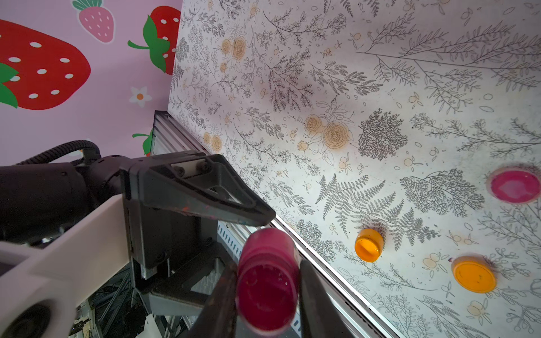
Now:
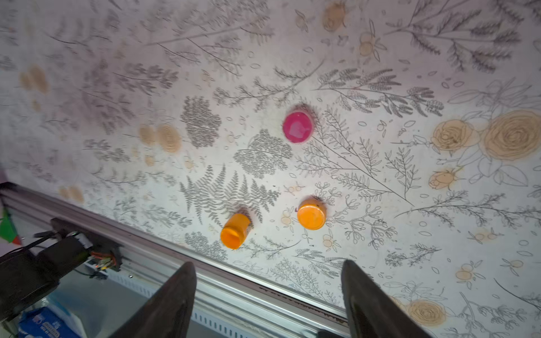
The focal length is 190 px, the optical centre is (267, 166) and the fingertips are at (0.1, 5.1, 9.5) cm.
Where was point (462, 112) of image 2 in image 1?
out of view
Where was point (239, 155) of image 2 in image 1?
[409, 180]
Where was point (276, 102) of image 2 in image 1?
[493, 151]
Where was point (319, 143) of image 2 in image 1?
[531, 212]
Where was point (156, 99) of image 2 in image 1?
[343, 99]
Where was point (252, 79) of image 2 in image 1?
[473, 120]
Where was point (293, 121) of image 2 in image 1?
[514, 178]
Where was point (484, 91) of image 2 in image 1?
out of view
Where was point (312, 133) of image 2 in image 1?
[530, 200]
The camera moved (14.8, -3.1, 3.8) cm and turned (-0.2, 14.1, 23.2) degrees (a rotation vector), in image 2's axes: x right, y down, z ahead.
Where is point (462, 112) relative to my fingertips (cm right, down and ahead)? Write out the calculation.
Match in image 1: out of view, so can't triangulate
Depth by eye ≈ 16.3 cm
Right of the camera ≈ 16.8 cm
Down from the camera ≈ -4.3 cm
Offset = (right, down, depth) − fingertips = (16.8, -4.3, 16.3) − (0.1, 5.1, 9.5) = (16.7, -9.4, 6.8) cm
Would closing now pinch that exact spot? no
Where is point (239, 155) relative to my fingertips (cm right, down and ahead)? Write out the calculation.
Match in image 1: (409, 180)
Lens distortion: small
With the camera's turn undone = (409, 180) rotated by (0.2, -14.1, -23.2) degrees = (342, 137)
Disparity in x = 342 − 239 = 103 px
Pixels from centre = 342 − 267 = 75 px
Depth = (focal length × move right − pixels from centre × move ahead) ÷ disparity = (190 × 14.8 − 75 × 3.8) ÷ 103 = (2812 − 285) ÷ 103 = 2527 ÷ 103 = 24.5 cm
Right of the camera = (x − centre x) × depth ÷ focal length = (239 − 267) × 24.5 ÷ 190 = -3.6 cm
Down from the camera = (y − centre y) × depth ÷ focal length = (155 − 166) × 24.5 ÷ 190 = -1.4 cm
Offset = (right, down, depth) − fingertips = (-3.6, -1.4, 24.5) − (0.1, 5.1, 9.5) = (-3.7, -6.5, 15.0) cm
Would closing now pinch that exact spot? no
